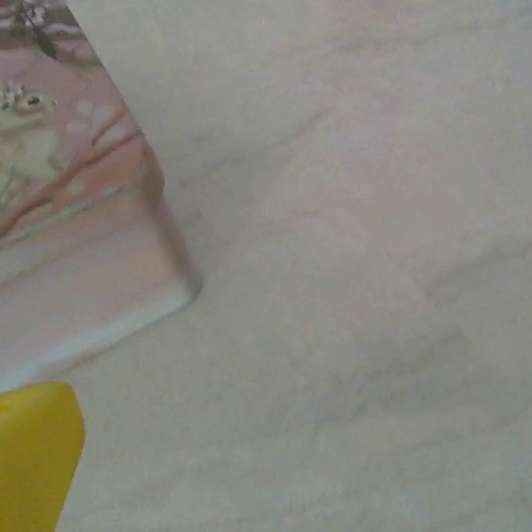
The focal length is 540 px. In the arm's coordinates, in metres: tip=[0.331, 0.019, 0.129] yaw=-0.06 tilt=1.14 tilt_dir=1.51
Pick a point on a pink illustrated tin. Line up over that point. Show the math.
Pink illustrated tin: at (48, 253)
Going straight down, the gripper lands at: (349, 521)
Offset right in the image ≈ -0.097 m
Offset up in the image ≈ 0.065 m
Image right, in the arm's axes = (cos(yaw), sin(yaw)) = (cos(-0.06), sin(-0.06)) = (0.998, -0.060)
Image up, in the arm's axes = (-sin(yaw), cos(yaw)) = (0.060, 0.998)
Move = offset right × image right + offset up × image up = -0.097 × (0.998, -0.060) + 0.065 × (0.060, 0.998) = (-0.093, 0.071) m
Target = tip + move = (0.331, 0.019) + (-0.093, 0.071) = (0.238, 0.090) m
Distance to move = √((-0.093)² + 0.071²) = 0.117 m
Lined up to begin with (within 0.02 m)? 0.117 ≥ 0.02, so no
